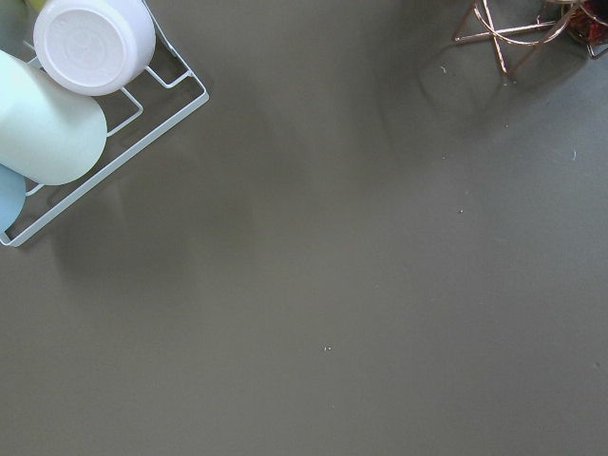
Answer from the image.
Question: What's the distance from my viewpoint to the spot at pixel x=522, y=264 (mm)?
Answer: 403 millimetres.

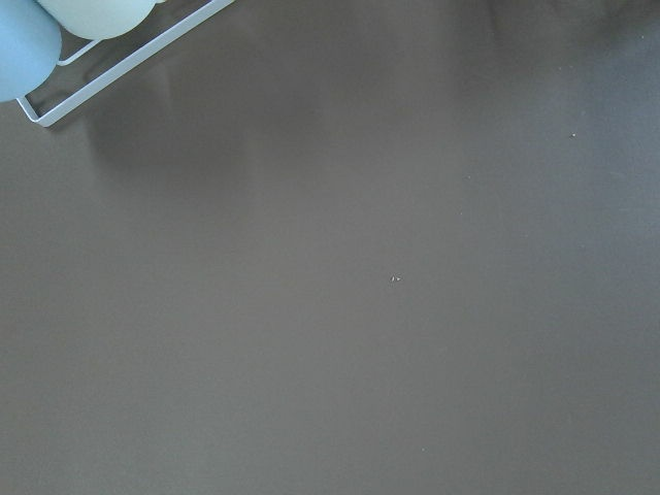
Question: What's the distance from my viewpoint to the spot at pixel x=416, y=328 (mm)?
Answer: 367 millimetres.

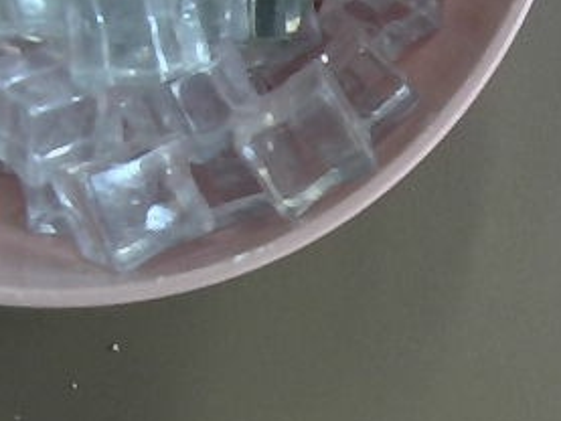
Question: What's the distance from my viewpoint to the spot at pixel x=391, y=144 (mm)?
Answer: 193 millimetres.

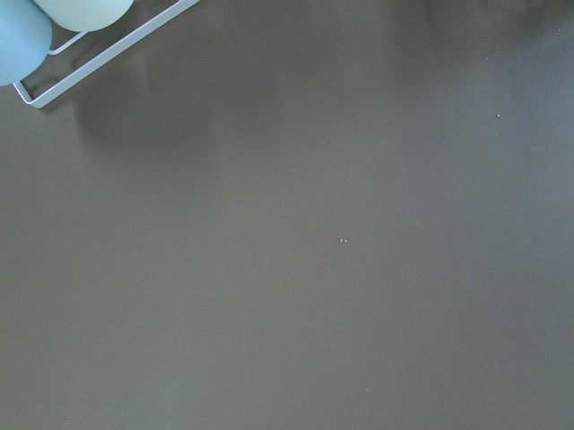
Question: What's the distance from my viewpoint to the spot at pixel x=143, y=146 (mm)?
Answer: 375 millimetres.

